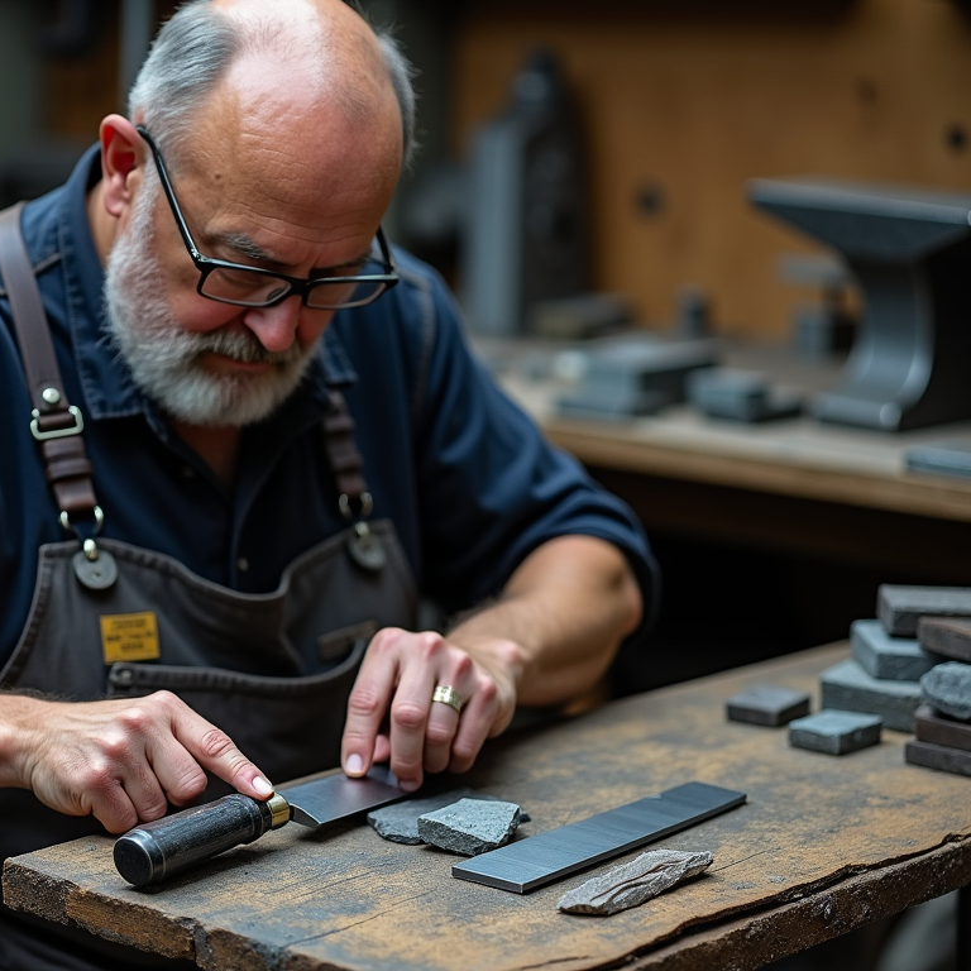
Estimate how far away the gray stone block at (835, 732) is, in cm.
206.9
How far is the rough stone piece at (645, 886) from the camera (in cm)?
182.5
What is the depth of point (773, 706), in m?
2.127
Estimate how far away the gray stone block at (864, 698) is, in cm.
211.1
